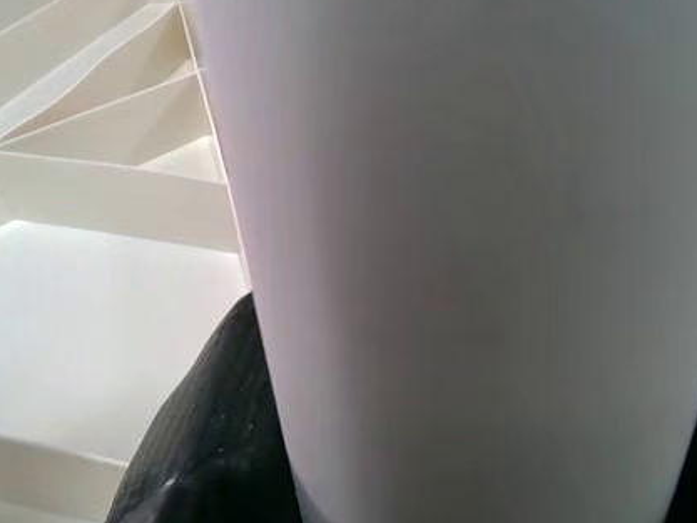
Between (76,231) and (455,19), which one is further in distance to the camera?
(76,231)

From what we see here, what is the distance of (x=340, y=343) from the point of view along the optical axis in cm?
5.3

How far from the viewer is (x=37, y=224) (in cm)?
28.5

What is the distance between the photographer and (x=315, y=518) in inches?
2.49

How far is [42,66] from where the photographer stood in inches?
15.03

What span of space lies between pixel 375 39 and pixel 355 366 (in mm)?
25

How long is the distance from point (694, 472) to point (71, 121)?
0.908 feet

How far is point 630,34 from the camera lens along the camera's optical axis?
1.69 inches

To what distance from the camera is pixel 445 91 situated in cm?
4.6

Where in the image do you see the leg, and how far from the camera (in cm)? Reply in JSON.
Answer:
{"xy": [515, 164], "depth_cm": 4.8}

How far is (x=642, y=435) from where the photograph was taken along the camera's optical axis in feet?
0.175

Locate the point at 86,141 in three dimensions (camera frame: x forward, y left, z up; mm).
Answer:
(288, 110, 51)

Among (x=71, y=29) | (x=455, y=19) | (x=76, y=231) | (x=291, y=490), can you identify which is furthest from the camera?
(x=71, y=29)

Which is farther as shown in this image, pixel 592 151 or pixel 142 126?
pixel 142 126

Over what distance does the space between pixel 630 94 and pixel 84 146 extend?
0.913ft

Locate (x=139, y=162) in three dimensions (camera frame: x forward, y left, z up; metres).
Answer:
(0.307, 0.093, 0.045)

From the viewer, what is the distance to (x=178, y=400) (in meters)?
0.066
